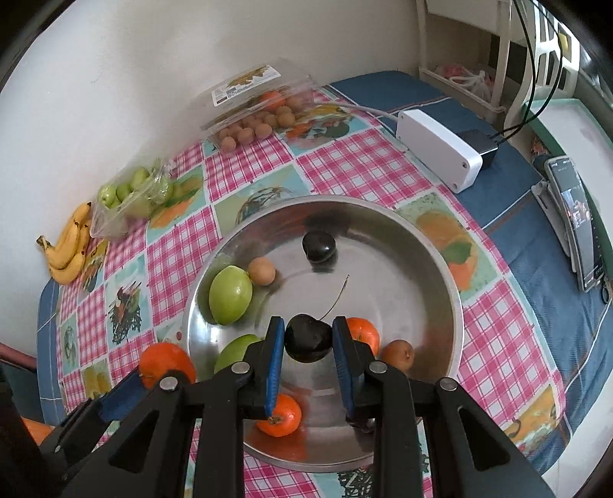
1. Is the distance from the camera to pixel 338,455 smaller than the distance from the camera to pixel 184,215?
Yes
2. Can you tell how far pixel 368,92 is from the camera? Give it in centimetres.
About 33.7 centimetres.
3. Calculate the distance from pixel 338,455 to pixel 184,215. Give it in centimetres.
~33.3 centimetres
